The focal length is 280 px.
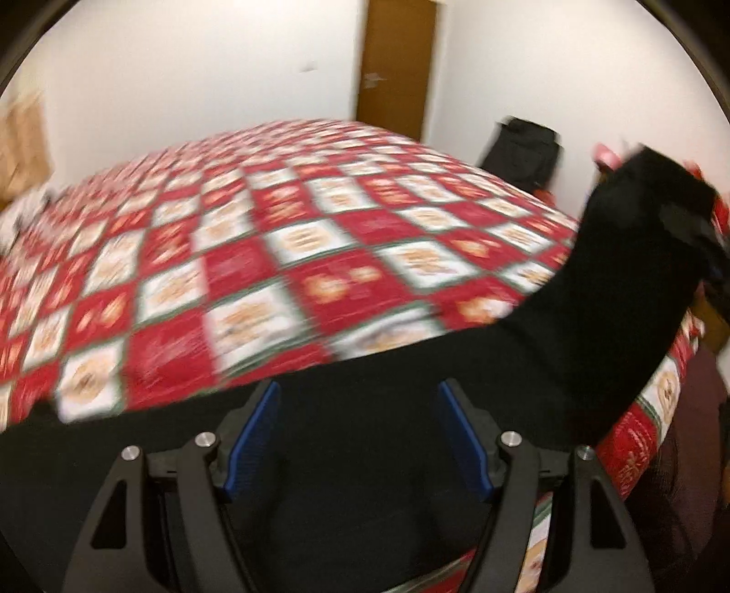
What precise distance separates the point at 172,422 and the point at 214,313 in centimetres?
11.7

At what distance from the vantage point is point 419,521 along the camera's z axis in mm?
115

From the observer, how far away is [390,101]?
6.756 ft

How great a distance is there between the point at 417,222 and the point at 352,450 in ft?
1.050

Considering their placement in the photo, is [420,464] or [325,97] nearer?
[420,464]

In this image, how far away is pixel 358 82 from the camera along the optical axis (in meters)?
1.850

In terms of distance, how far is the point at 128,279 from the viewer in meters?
0.258

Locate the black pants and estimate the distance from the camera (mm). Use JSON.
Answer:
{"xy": [525, 365], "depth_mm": 184}

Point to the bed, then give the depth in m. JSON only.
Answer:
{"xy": [274, 256], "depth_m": 0.299}

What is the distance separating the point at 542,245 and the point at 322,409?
381 millimetres

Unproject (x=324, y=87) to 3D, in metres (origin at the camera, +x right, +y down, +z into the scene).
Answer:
(-0.265, -1.862, 1.761)

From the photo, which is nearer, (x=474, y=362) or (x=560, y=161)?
(x=474, y=362)

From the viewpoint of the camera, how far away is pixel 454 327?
0.225 m

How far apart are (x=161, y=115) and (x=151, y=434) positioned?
212.8 centimetres

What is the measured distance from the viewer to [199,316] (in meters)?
0.232

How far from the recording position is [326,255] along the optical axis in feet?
0.980

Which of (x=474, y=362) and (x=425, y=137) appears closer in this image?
(x=474, y=362)

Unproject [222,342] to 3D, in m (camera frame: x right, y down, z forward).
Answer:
(-0.111, 0.026, 0.212)

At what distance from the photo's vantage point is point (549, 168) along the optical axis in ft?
4.744
